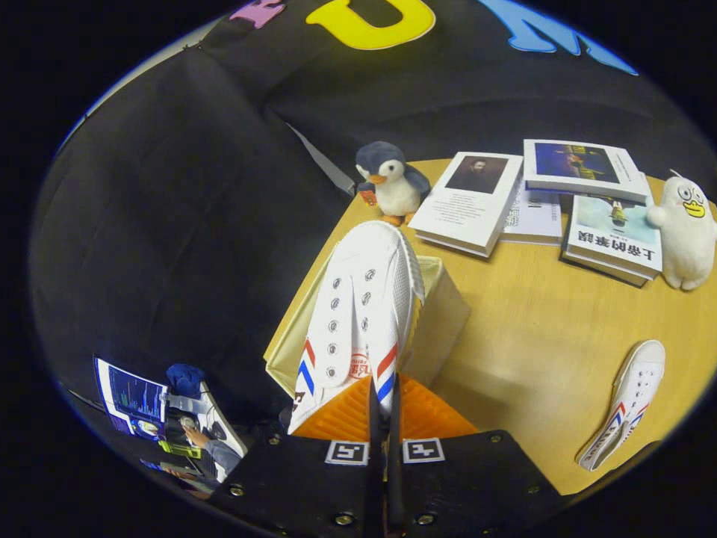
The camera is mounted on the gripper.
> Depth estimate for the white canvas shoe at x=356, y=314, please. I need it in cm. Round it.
15
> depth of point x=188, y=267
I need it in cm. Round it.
76
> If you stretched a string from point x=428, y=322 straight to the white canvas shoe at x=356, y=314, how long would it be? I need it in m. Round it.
0.14
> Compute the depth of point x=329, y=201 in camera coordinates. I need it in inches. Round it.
47
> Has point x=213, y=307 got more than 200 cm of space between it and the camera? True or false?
false
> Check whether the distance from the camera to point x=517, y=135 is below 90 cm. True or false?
true
